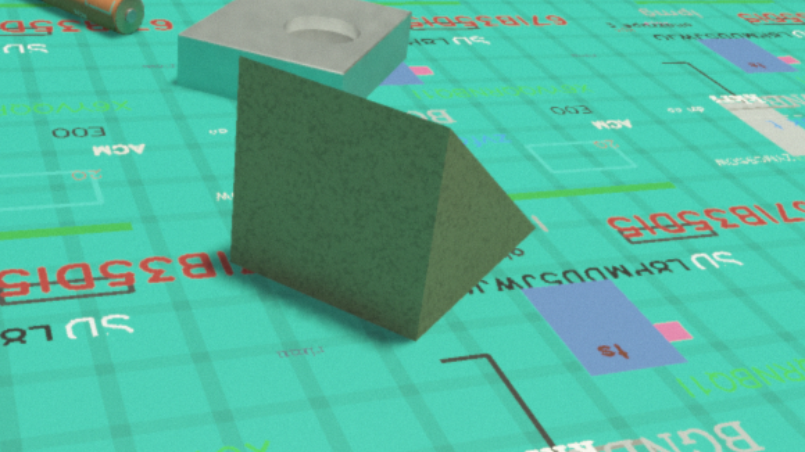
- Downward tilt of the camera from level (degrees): 29°
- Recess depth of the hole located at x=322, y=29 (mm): 6 mm
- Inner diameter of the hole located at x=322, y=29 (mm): 32 mm
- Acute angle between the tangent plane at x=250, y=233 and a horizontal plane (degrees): 90°
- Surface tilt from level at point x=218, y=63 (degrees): 90°
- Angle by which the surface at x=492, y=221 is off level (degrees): 90°
